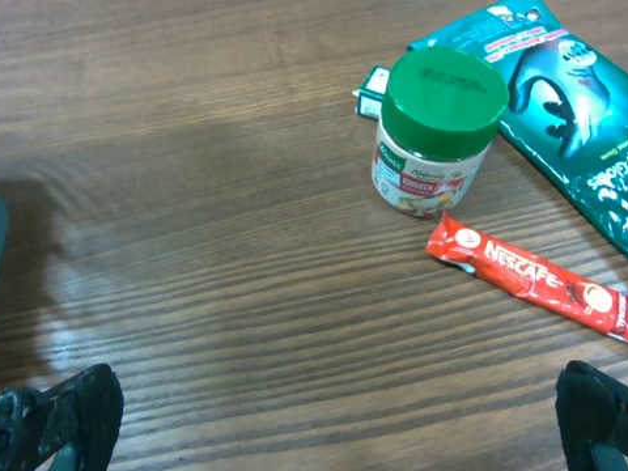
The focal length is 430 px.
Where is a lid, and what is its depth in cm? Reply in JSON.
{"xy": [446, 98], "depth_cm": 22.3}
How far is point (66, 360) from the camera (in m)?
0.23
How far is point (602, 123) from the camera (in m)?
0.31
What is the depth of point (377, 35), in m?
0.37
